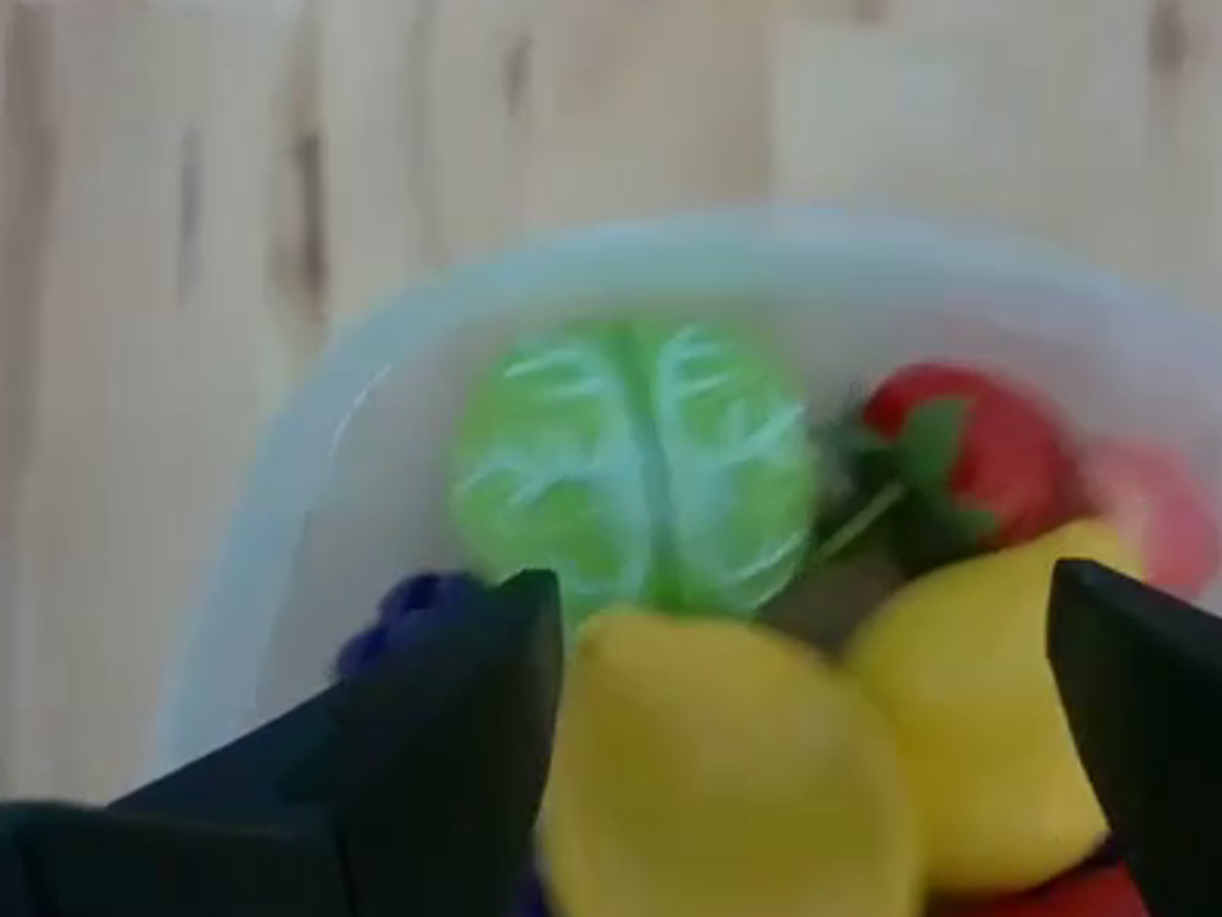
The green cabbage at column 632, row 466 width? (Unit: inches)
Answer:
approx. 2.0in
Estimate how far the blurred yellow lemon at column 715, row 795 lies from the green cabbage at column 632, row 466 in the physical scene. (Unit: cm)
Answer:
approx. 4.3cm
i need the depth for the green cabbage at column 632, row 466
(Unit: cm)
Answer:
approx. 12.9cm
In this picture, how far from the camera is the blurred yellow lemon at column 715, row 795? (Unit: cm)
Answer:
approx. 12.4cm
